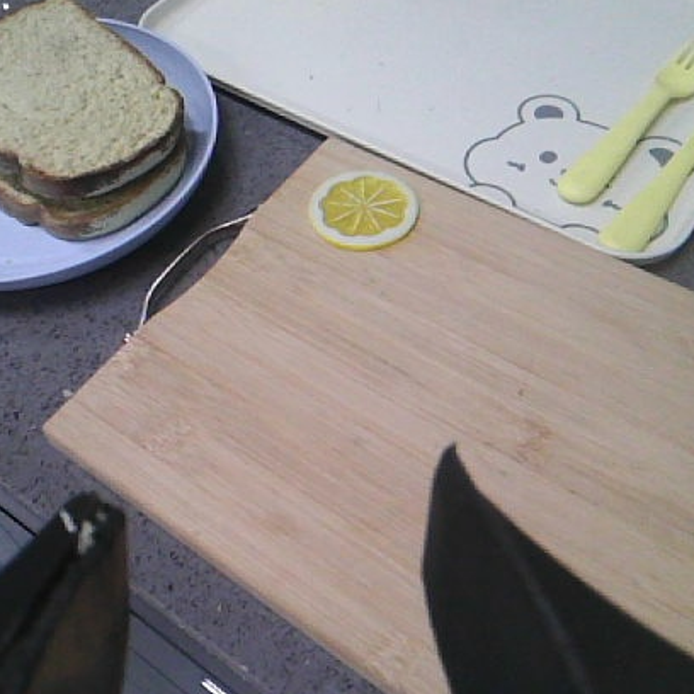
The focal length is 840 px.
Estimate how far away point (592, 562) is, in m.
0.330
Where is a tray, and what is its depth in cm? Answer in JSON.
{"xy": [475, 67], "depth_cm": 53.4}
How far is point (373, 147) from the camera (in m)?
0.483
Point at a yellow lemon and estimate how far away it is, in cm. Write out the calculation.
Location: (363, 208)
Endpoints: (308, 210), (419, 210)
Span in the image = 419 − 308 = 111 px
Actual span ≈ 5.8 cm
Depth = focal length × actual span ÷ span in the image = 840 × 5.8 ÷ 111 = 43.9 cm
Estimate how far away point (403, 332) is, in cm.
40.2
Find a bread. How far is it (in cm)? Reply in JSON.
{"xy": [63, 106], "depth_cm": 46.5}
